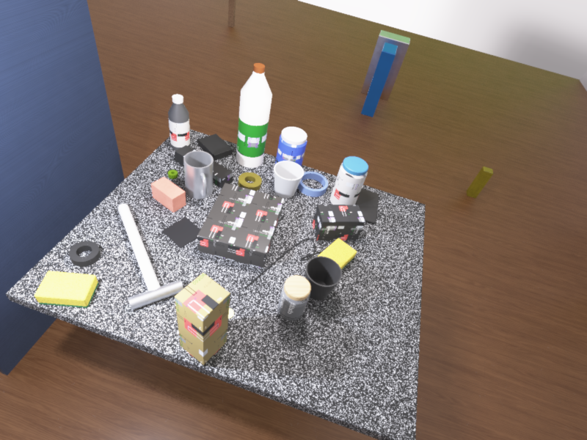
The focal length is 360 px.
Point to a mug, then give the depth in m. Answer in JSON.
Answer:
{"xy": [198, 175], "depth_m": 0.969}

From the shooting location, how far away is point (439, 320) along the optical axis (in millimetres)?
1694

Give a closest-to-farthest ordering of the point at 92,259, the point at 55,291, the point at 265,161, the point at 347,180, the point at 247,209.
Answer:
the point at 55,291 → the point at 92,259 → the point at 247,209 → the point at 347,180 → the point at 265,161

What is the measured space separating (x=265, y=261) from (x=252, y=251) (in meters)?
0.050

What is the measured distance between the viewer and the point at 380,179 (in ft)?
7.795

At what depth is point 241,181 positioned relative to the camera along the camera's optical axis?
42.60 inches

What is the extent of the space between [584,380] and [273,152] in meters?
1.980

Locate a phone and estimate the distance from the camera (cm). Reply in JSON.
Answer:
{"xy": [368, 205], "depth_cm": 112.0}

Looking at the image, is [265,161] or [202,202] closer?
[202,202]

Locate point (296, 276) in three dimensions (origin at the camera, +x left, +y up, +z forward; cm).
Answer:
(-0.5, -12.1, 77.9)

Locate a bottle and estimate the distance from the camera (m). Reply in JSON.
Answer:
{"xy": [179, 123], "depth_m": 1.089}

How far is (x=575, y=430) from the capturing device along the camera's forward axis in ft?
4.745

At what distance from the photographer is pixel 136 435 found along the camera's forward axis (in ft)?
3.894

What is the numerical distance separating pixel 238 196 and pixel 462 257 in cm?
151.4

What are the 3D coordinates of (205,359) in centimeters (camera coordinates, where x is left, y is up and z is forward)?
(17.0, -26.9, 70.2)

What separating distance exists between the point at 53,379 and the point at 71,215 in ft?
1.862

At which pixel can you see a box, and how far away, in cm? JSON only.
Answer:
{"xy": [168, 194], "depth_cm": 95.0}

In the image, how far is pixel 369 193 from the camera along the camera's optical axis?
3.807ft

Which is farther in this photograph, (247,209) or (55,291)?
(247,209)

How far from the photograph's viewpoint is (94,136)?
1.278 m

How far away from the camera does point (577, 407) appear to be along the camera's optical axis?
151.4cm
